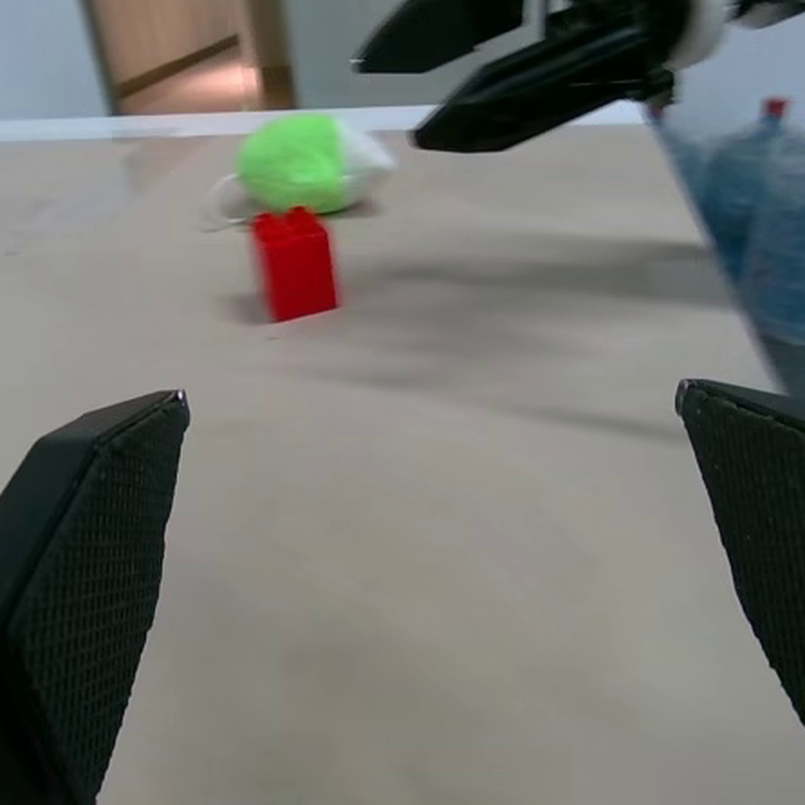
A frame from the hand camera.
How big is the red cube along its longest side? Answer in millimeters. 44 mm.
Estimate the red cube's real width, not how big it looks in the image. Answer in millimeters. 31 mm.
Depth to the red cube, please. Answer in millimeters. 298 mm.
